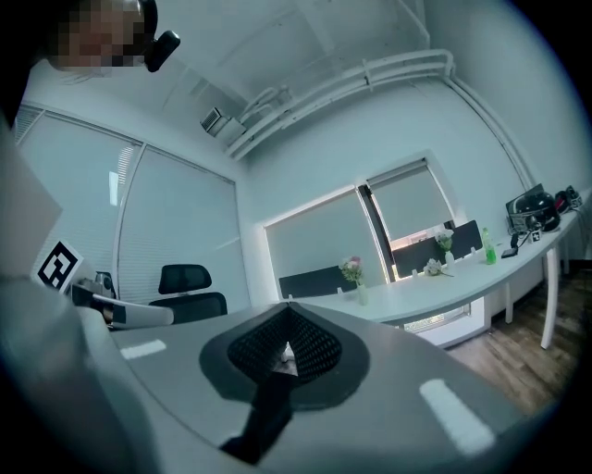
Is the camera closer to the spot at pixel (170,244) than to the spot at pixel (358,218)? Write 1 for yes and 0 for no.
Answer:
1
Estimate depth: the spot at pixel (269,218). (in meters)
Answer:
1.70
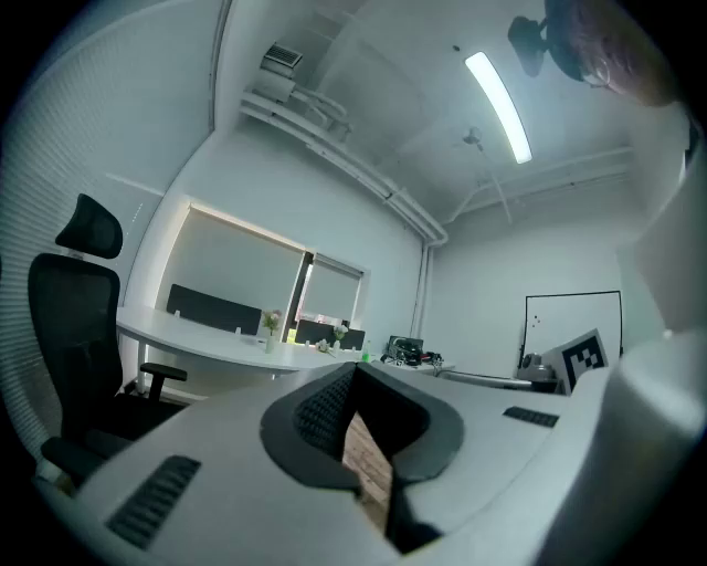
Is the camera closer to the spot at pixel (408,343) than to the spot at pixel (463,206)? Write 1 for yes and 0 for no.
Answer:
1
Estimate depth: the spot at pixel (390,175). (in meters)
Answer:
2.33
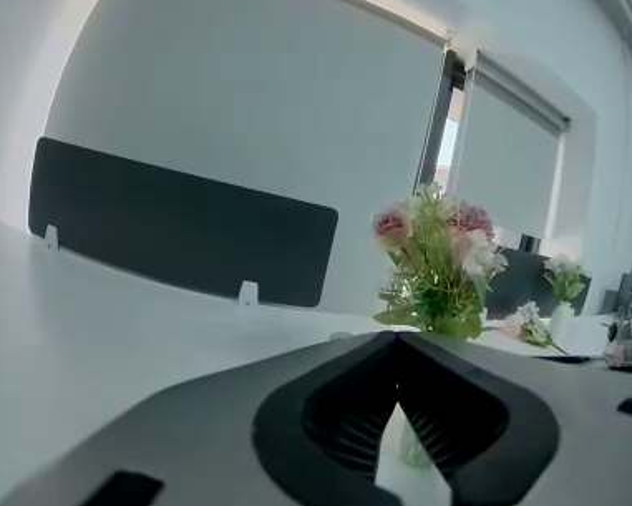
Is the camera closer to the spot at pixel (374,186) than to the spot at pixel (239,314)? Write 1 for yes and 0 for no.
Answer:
0
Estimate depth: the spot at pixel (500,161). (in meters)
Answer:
0.76
